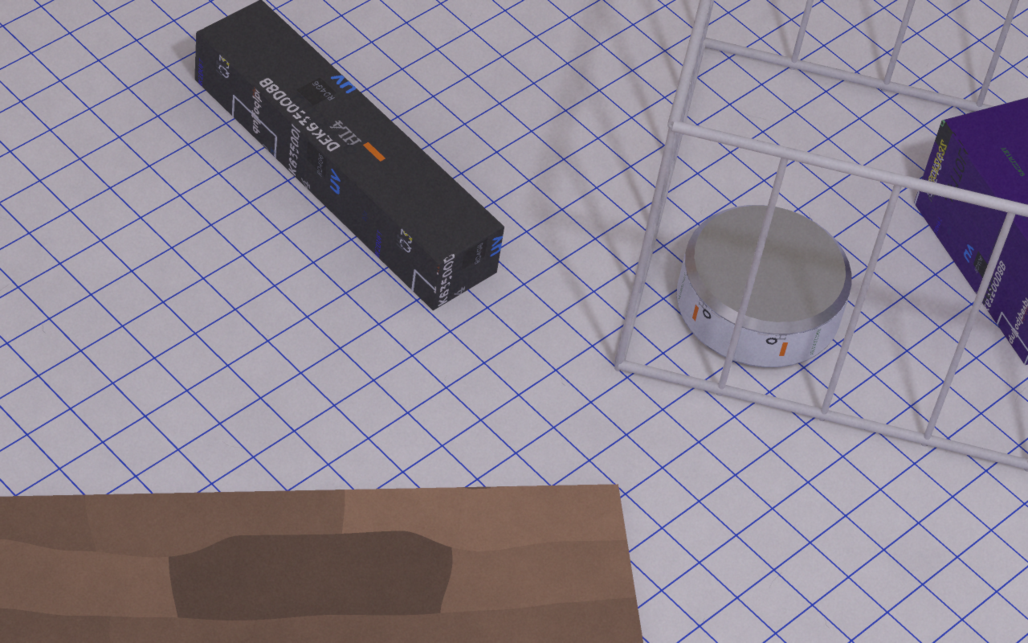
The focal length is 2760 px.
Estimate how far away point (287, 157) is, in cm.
142.6
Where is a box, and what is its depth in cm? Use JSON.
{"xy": [348, 154], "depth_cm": 139.5}
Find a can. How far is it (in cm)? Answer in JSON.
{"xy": [781, 292], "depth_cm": 137.1}
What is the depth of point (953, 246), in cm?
144.1
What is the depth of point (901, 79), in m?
1.53
